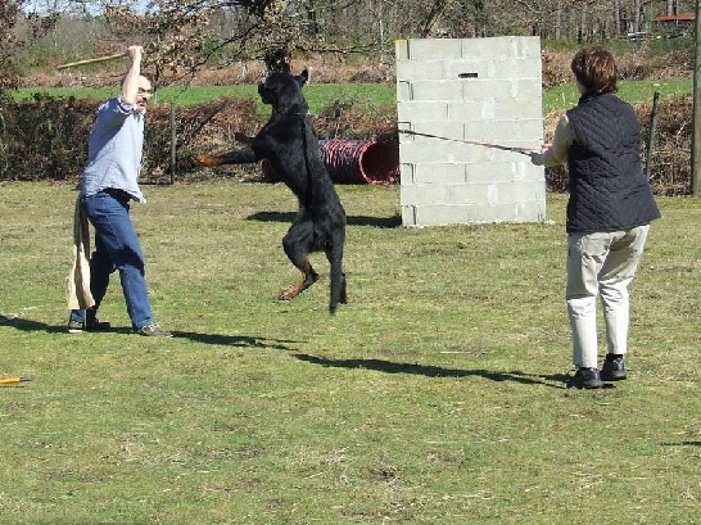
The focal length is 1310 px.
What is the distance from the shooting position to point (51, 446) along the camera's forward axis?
677 centimetres

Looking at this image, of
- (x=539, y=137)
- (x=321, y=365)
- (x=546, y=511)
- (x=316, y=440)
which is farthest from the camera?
(x=539, y=137)

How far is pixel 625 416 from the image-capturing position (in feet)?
23.5

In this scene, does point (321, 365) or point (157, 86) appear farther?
point (157, 86)

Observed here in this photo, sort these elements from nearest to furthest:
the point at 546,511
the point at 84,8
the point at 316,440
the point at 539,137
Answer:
the point at 546,511 → the point at 316,440 → the point at 539,137 → the point at 84,8

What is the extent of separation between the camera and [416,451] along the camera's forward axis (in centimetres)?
653

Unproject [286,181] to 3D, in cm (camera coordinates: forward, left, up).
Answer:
(916, 44, 56)

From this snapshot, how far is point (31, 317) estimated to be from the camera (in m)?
11.1

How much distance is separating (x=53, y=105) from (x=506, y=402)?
20.5m

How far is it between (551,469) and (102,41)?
808 inches

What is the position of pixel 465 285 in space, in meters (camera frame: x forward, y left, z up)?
(12.25, -1.08, -0.22)

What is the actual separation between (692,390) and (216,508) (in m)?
3.39

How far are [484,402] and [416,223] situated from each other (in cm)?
939

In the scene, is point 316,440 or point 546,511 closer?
point 546,511

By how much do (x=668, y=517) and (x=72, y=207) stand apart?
16809 mm

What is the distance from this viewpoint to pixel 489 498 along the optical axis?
5.70m

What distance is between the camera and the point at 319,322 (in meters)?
10.6

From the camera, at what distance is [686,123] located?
2144 centimetres

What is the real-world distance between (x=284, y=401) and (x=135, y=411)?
879 mm

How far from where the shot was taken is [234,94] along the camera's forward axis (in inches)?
1192

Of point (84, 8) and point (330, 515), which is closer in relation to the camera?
point (330, 515)

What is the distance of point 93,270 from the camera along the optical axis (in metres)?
10.2

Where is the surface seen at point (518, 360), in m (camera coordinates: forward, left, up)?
(8.85, -1.13, -0.66)
